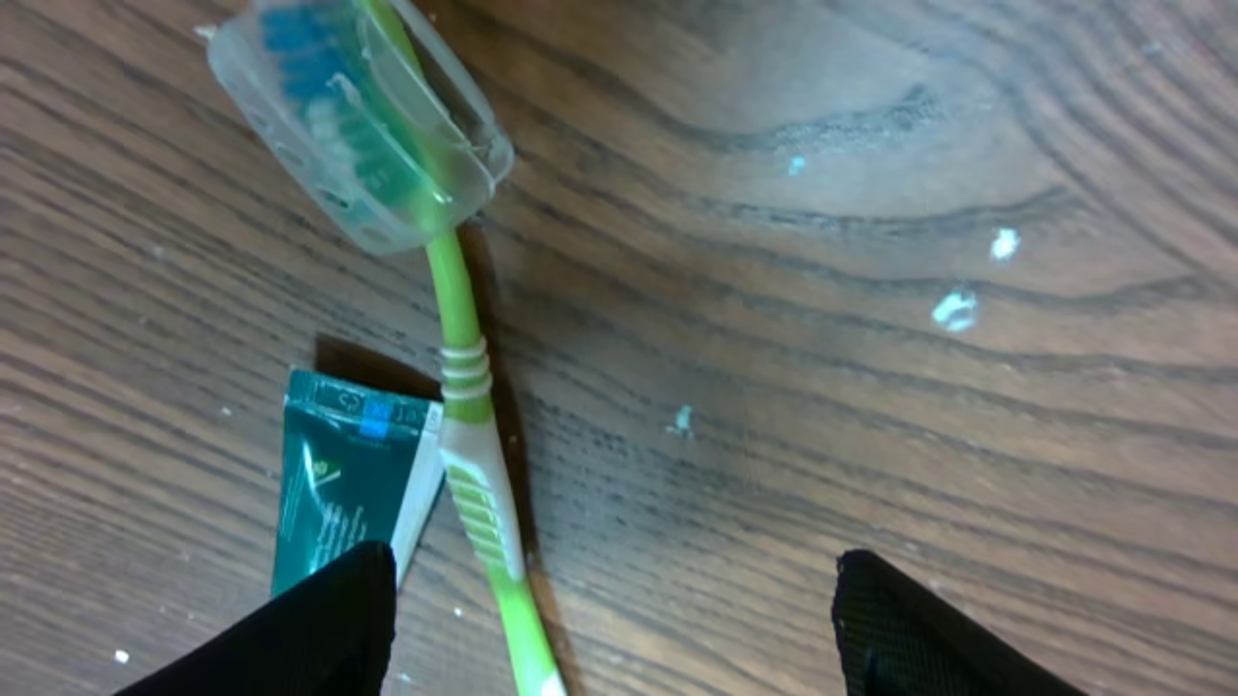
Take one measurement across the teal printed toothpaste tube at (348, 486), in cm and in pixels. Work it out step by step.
Physical size ≈ 3.0 cm
Edge pixels: (283, 482), (435, 493)
Size in the image = √((435 - 283)² + (493 - 482)²) = 152 px
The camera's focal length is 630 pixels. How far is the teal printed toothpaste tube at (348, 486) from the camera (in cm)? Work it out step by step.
Distance = focal length × physical size / size in the image = 630 × 3.0 / 152 = 12.4 cm
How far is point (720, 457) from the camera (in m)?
0.133
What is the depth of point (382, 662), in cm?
9.1
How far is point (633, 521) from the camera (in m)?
0.140
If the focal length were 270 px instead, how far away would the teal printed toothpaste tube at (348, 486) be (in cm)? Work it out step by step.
Distance = focal length × physical size / size in the image = 270 × 3.0 / 152 = 5.3 cm
